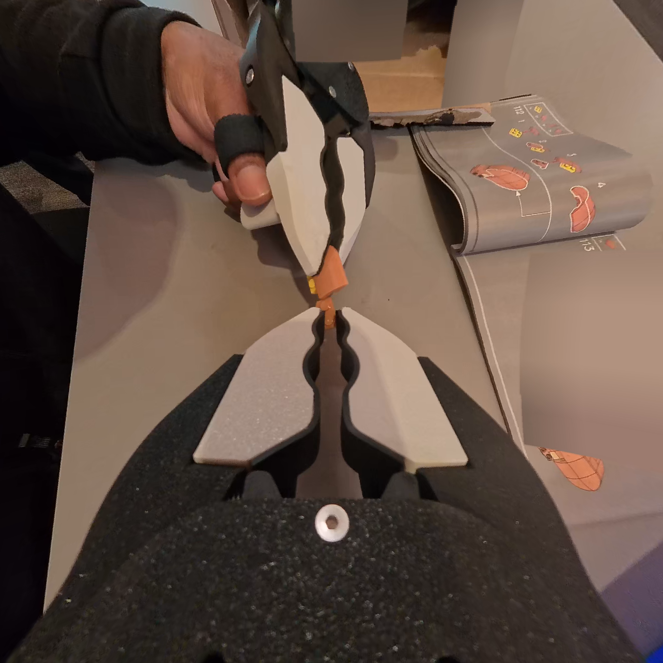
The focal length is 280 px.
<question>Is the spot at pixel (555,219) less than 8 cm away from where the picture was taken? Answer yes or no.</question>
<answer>no</answer>
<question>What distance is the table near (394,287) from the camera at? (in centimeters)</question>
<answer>22 cm</answer>
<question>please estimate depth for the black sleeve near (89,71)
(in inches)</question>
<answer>8 in</answer>
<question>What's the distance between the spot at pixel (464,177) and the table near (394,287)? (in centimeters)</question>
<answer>9 cm</answer>
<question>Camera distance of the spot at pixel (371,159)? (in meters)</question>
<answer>0.19 m</answer>
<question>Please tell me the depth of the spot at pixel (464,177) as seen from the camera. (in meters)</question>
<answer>0.21 m</answer>
